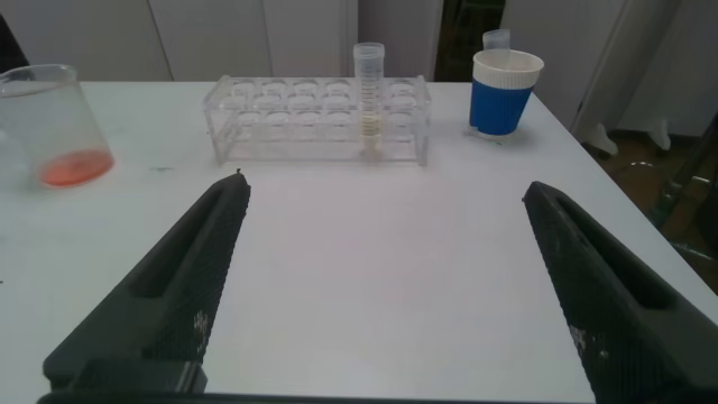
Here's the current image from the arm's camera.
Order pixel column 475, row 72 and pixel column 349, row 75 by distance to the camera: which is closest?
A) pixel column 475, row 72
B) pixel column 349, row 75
A) pixel column 475, row 72
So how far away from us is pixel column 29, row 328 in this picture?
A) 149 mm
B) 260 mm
B) 260 mm
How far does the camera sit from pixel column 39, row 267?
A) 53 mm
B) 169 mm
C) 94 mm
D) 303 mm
D) 303 mm
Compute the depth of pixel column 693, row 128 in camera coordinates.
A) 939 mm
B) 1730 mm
B) 1730 mm
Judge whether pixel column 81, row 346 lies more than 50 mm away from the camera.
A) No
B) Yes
B) Yes
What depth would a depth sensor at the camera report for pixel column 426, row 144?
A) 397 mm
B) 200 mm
A) 397 mm
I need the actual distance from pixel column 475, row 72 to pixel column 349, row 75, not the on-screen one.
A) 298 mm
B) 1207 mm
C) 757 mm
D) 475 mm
C) 757 mm
